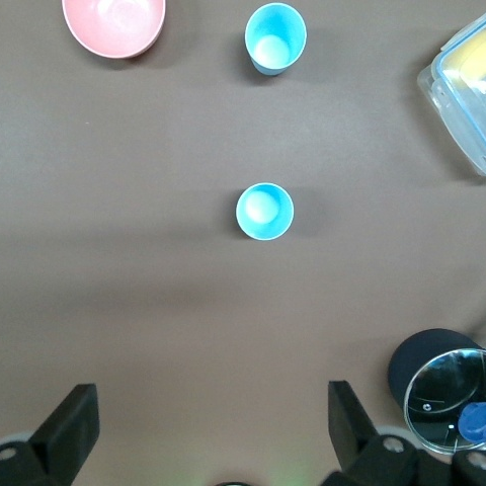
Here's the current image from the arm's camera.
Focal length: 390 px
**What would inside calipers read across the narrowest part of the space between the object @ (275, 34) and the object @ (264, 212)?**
0.143 metres

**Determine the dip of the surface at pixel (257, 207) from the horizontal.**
9 degrees

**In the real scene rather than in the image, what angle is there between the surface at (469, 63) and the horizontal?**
8 degrees

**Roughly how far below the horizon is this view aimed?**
80 degrees

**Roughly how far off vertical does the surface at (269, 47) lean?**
87 degrees

